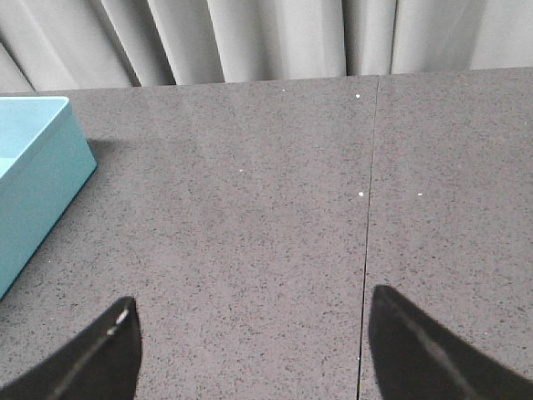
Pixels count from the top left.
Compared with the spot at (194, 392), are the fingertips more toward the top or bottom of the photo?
top
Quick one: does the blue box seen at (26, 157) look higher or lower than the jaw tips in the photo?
higher
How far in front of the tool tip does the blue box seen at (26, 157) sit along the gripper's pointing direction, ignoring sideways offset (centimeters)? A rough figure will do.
approx. 36 cm
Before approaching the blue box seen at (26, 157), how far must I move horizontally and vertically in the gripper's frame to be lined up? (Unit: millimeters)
left by 241 mm; down by 53 mm
